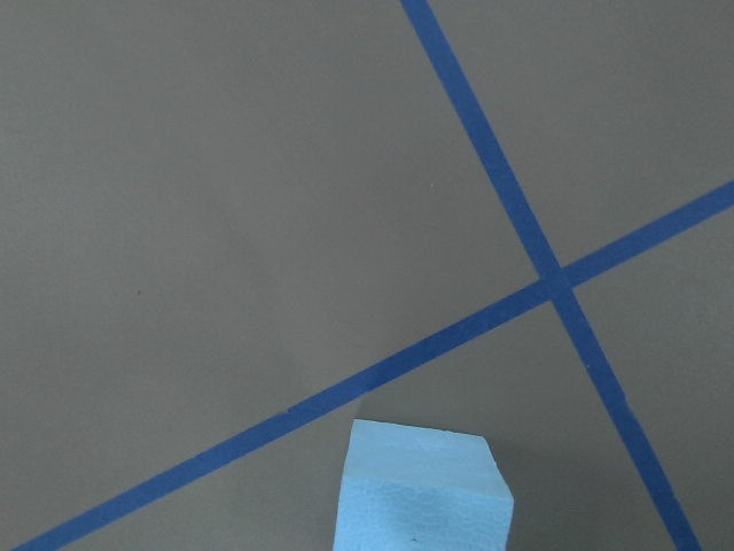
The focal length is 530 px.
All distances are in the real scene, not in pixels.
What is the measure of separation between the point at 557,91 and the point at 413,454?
0.523 ft

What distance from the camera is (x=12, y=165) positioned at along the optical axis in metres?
0.231

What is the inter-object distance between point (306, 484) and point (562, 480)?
11.4 centimetres

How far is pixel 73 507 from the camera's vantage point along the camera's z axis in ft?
0.797

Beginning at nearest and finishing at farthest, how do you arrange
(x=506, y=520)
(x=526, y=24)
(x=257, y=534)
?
(x=506, y=520) → (x=526, y=24) → (x=257, y=534)

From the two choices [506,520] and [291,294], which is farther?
[291,294]

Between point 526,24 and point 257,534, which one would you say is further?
point 257,534

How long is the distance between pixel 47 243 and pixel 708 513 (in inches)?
12.46

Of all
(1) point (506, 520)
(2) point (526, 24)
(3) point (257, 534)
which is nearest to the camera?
(1) point (506, 520)

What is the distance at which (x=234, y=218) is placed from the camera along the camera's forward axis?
0.231 m

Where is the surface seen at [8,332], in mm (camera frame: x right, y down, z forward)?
(-160, 24, 237)

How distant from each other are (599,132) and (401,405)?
144 mm

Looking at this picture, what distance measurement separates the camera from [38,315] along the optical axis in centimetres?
23.6

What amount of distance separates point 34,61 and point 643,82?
0.847 feet

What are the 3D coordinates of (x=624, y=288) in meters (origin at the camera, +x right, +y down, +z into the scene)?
(0.111, 0.005, 0.229)

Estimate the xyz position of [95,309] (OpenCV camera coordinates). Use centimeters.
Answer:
(-12.0, 1.4, 23.5)

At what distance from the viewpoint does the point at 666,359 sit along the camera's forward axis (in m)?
0.231

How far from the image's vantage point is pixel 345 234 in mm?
230

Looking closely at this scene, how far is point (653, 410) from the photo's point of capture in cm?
23.3

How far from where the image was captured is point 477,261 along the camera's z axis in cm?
23.0

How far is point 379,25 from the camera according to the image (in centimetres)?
22.2

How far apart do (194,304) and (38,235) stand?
0.245 ft
